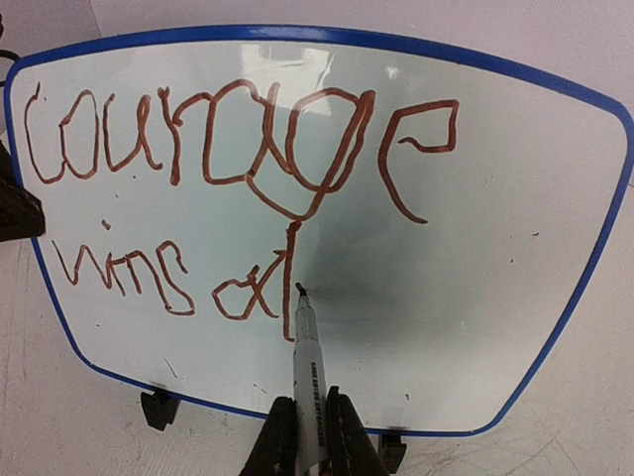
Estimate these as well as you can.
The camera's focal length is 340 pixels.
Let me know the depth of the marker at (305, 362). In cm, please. 10.8cm or so.
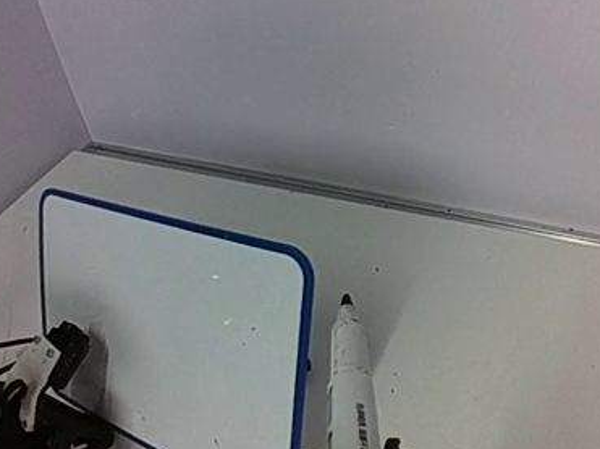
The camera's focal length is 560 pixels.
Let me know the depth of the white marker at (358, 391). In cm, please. 11.1cm or so.
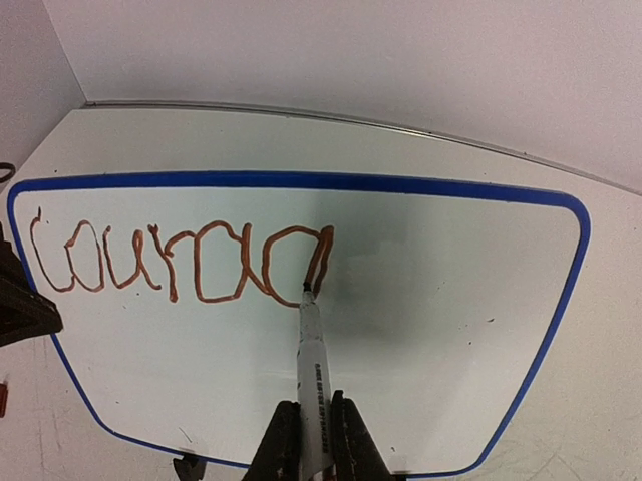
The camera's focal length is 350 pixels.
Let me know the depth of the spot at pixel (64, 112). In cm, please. 56.3cm or so.
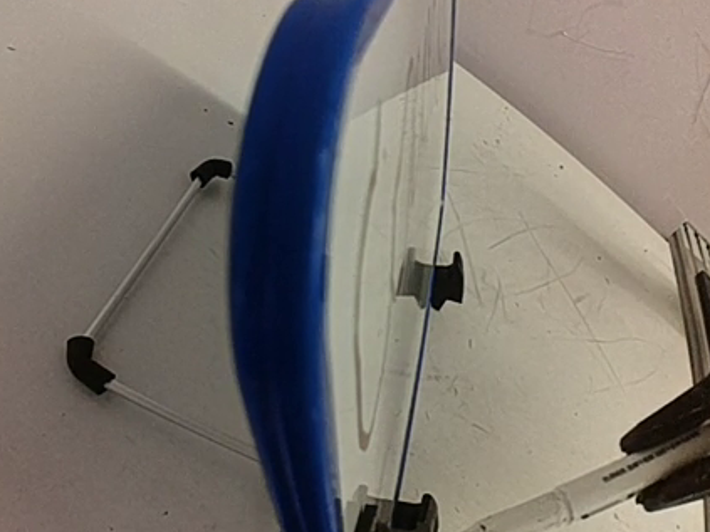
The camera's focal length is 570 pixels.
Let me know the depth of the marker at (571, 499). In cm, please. 11.9cm or so.
